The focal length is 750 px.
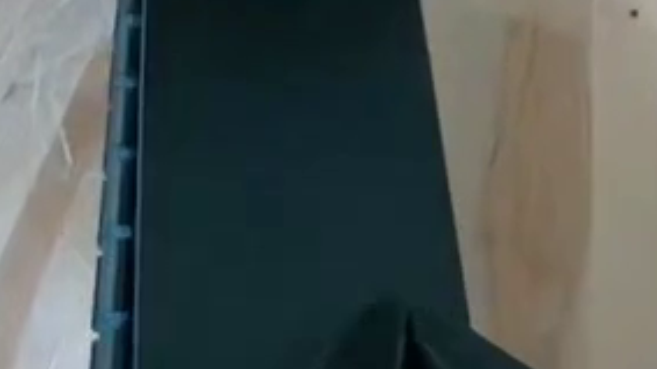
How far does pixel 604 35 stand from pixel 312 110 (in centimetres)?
13.7

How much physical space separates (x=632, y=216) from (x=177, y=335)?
136 mm

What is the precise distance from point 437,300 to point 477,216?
3.15 inches

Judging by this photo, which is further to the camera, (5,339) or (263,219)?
(5,339)

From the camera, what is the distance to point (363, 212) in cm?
11.0

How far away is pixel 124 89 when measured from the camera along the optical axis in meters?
0.117

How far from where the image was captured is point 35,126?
171 millimetres

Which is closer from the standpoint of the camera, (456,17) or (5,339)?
(5,339)

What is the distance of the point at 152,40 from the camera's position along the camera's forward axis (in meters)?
0.117

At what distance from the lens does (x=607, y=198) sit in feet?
0.633

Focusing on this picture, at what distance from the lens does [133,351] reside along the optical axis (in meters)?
0.098

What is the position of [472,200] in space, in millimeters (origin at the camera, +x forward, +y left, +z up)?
(184, -35, -4)

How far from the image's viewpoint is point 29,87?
175mm

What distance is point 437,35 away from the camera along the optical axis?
208 mm

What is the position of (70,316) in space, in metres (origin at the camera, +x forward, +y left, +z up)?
(0.152, 0.052, -0.027)

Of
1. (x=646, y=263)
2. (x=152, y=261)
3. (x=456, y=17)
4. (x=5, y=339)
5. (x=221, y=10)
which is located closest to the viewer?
(x=152, y=261)

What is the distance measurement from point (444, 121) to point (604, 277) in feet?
0.180

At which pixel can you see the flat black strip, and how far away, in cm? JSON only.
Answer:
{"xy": [275, 182], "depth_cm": 10.9}
